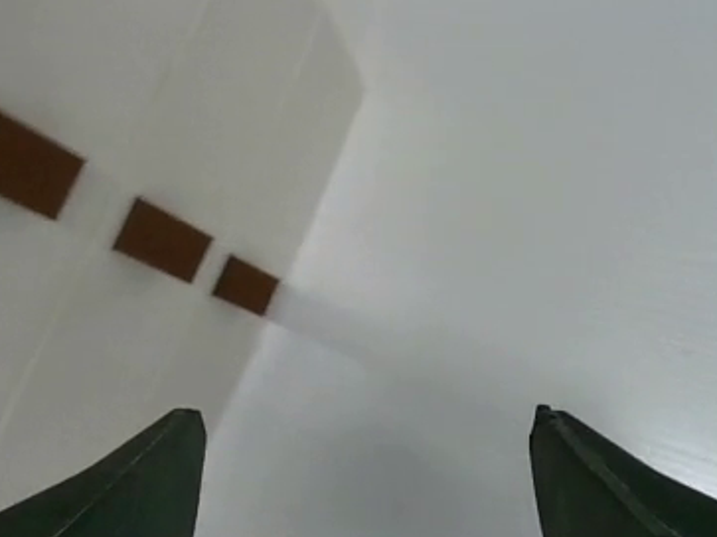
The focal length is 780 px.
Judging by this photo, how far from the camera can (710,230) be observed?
1.137ft

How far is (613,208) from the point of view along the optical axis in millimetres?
361

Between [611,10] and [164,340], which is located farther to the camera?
[611,10]

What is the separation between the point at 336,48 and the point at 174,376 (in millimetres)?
164

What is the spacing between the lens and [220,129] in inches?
11.50

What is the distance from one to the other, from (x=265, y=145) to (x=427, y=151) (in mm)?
98

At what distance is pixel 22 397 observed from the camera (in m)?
0.244

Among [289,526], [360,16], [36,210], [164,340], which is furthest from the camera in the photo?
[360,16]

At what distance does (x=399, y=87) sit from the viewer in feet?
1.330

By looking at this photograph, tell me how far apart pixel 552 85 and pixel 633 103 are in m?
0.040

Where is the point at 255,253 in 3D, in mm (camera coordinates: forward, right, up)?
(351, -46, 6)

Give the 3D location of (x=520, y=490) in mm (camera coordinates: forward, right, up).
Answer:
(339, 72, -99)

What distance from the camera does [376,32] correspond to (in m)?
0.417

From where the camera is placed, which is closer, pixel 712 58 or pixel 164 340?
pixel 164 340

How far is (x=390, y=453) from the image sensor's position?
0.359m

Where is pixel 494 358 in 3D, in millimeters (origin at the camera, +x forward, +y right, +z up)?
(357, 63, -42)

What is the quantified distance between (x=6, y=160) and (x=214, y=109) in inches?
3.63

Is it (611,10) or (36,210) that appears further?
(611,10)

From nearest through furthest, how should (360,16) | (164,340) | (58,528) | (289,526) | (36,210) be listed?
(58,528), (36,210), (164,340), (289,526), (360,16)

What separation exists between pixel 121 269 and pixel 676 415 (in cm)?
23.7

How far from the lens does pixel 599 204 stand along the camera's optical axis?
363 mm

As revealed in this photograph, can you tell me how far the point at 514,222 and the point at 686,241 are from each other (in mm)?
78

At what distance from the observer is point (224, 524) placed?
0.371 meters
